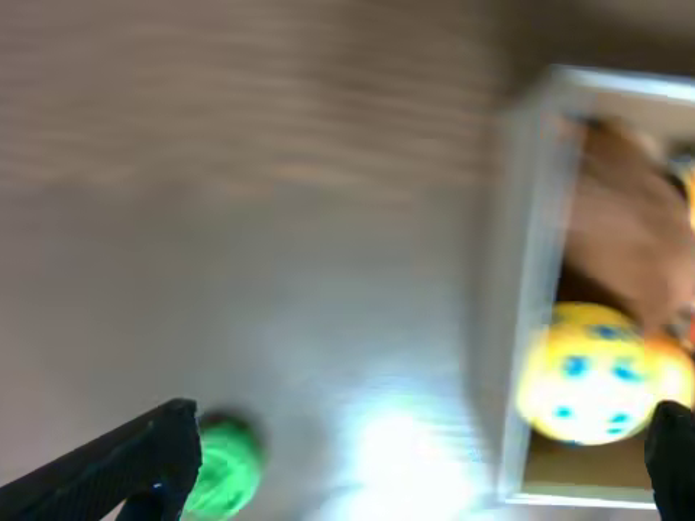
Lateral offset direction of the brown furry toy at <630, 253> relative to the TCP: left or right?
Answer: Right.
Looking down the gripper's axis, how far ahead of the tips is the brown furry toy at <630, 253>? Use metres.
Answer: About 0.132 meters.
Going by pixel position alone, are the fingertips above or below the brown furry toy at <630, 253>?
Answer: Below.
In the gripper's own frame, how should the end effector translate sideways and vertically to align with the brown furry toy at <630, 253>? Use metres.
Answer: Right: 0.103 meters, then down: 0.023 meters.
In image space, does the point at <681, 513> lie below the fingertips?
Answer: Yes.
